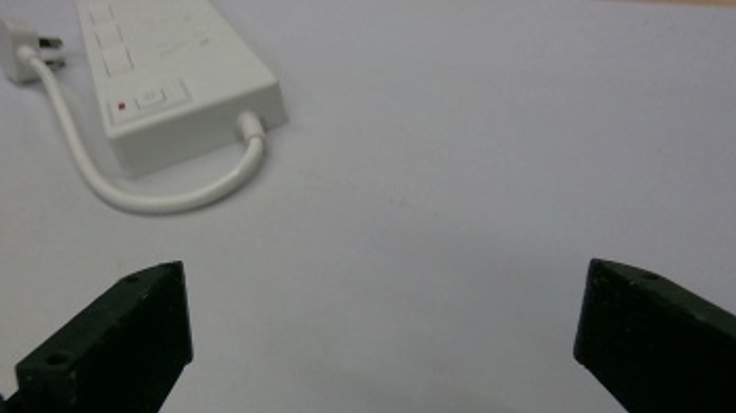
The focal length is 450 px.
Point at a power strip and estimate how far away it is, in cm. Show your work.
Location: (182, 78)
Opposite edges: (97, 90), (255, 54)
Apparent size = sqrt((255 - 97)^2 + (90 - 54)^2) = 162 px
Actual size: about 8.4 cm
Distance from the camera = focal length * actual size / apparent size = 450 * 8.4 / 162 = 23.3 cm
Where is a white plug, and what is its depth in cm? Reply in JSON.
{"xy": [17, 36], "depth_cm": 28.3}
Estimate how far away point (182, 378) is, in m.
0.144
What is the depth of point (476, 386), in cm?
13.3
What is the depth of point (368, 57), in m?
0.282
